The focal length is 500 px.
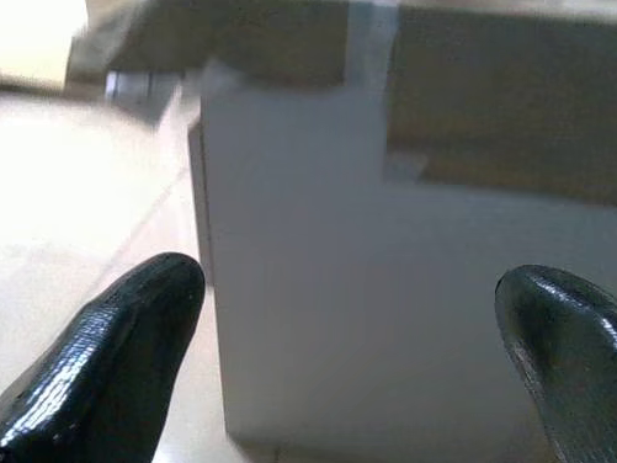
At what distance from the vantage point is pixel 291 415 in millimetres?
916

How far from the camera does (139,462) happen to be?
7.5 cm

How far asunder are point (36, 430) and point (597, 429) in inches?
2.97

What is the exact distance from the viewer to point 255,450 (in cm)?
90.7

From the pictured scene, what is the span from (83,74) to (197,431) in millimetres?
669

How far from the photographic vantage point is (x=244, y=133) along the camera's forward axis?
0.583 meters

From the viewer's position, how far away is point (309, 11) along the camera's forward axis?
48.4 cm

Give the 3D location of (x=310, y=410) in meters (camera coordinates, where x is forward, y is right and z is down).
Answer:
(0.897, 0.004, 0.324)

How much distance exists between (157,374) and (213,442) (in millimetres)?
918

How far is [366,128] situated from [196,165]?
0.217 meters

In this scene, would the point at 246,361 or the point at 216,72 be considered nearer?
the point at 216,72

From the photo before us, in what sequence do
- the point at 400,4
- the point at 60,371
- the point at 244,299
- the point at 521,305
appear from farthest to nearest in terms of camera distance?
the point at 244,299 → the point at 400,4 → the point at 521,305 → the point at 60,371

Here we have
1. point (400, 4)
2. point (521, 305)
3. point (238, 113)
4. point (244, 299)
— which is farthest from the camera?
point (244, 299)

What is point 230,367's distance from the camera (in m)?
0.857

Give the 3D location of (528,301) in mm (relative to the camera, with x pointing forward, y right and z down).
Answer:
(91, 40, 13)

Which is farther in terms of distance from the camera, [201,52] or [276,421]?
[276,421]

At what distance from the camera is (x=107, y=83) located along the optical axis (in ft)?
1.712

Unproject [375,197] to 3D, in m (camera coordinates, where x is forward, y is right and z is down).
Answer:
(0.604, 0.080, -0.040)

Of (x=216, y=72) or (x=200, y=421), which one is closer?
(x=216, y=72)

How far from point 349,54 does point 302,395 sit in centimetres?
59.8

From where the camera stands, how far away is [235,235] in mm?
678

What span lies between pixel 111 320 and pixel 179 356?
2.3cm

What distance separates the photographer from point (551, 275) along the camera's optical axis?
9.0 cm
